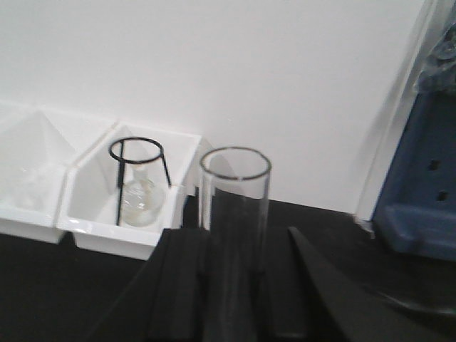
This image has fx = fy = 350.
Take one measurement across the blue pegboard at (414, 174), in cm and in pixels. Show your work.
Real size ≈ 23.9 cm
Edge pixels: (414, 103), (414, 254)
Size in the image = 254 - 103 = 151 px
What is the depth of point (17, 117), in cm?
61.6
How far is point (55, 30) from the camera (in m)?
0.59
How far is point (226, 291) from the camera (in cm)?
9.6
